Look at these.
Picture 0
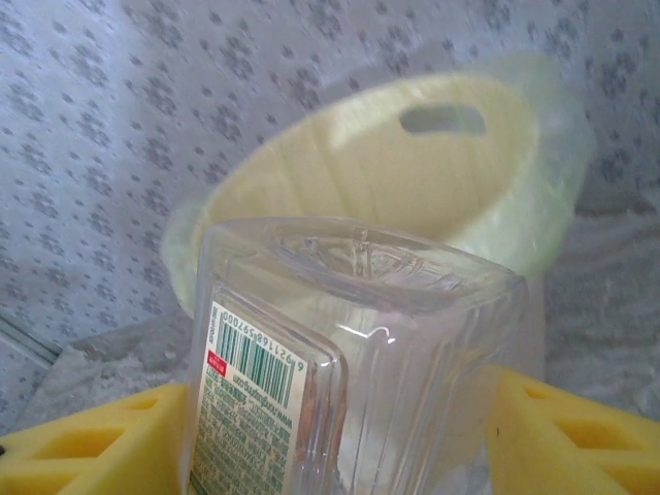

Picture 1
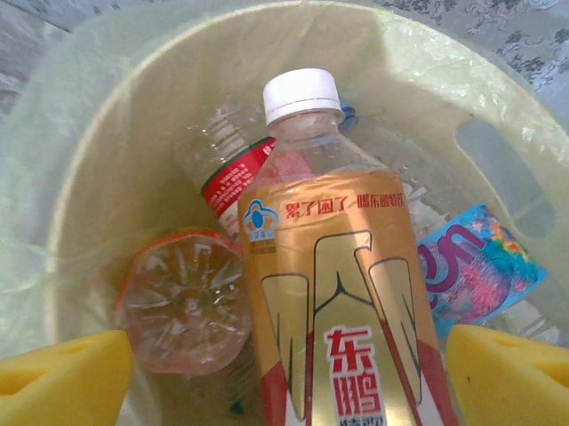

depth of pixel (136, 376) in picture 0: 70.3 centimeters
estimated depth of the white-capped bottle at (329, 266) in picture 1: 10.7 centimeters
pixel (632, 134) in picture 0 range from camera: 51.9 centimeters
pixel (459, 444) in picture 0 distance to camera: 10.9 centimeters
